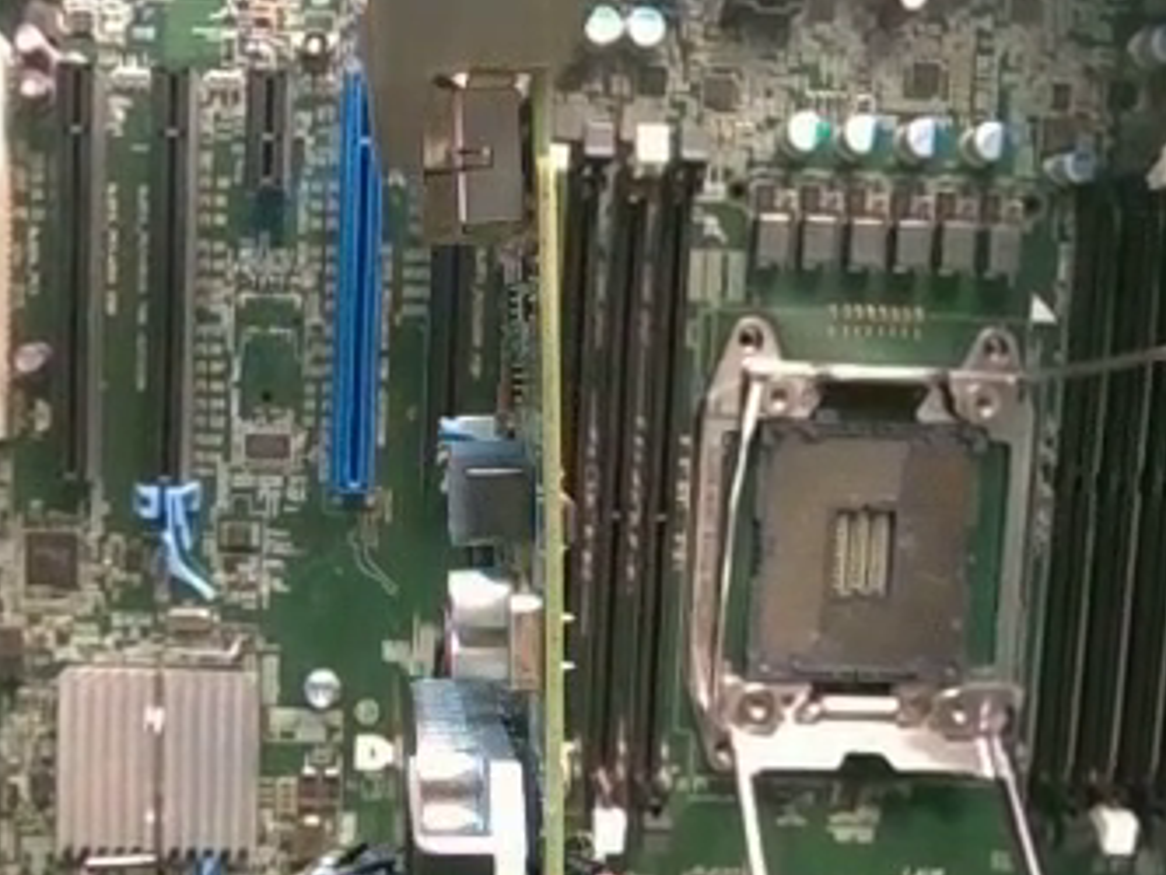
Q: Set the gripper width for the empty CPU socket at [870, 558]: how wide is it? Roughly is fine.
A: Something like 5 centimeters.
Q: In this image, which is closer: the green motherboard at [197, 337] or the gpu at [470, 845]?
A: The gpu is nearer the lens.
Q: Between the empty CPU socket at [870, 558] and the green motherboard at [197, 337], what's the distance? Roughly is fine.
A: Just about 16 centimeters.
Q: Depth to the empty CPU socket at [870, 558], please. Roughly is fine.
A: I'd say 31 centimeters.
